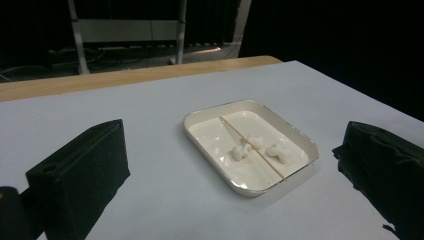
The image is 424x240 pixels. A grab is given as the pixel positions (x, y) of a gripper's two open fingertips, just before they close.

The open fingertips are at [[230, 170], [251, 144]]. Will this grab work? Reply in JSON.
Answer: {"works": false, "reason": "blocked"}

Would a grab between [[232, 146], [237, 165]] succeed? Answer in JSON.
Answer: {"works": true}

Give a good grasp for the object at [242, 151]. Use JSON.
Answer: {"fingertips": [[217, 148], [262, 161]]}

